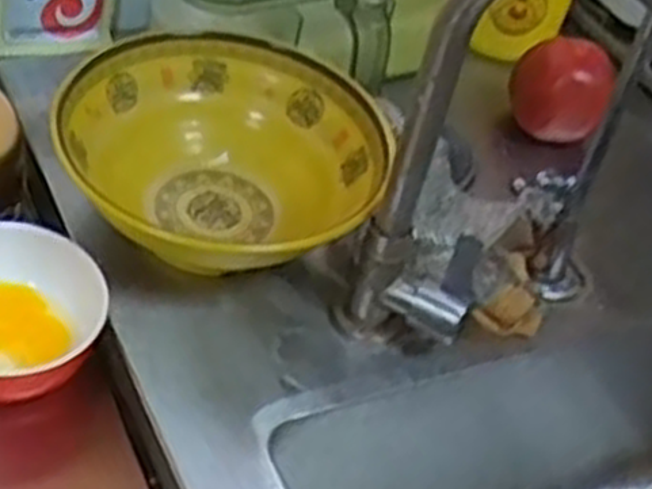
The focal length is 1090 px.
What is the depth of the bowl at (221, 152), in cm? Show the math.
Endpoints: (54, 152), (395, 152)
Physical size ≈ 19.8 cm
Size in the image = 395 − 54 = 341 px
Depth = focal length × physical size / size in the image = 1090 × 19.8 / 341 = 63.3 cm
